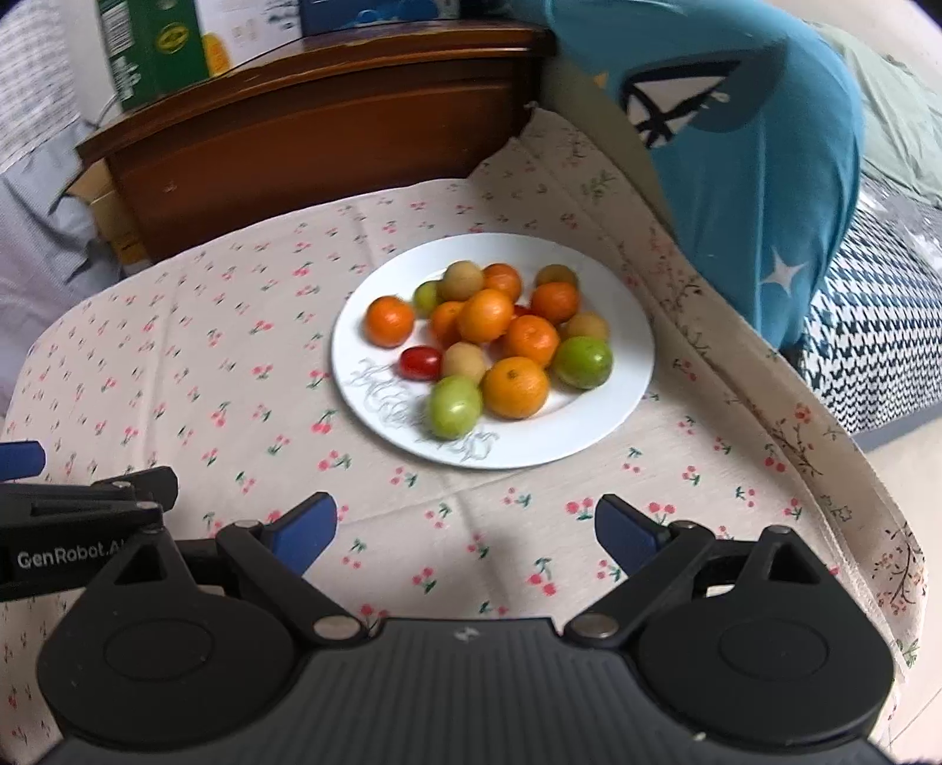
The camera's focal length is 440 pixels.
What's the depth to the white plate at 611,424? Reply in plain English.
That's 22.4 cm.
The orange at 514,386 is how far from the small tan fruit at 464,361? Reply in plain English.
Around 3.2 cm.
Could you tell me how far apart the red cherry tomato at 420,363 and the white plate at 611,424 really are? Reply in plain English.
approx 11.2 cm
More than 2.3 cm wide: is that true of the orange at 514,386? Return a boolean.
True
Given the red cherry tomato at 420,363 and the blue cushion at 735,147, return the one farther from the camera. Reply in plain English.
The red cherry tomato is the farther one.
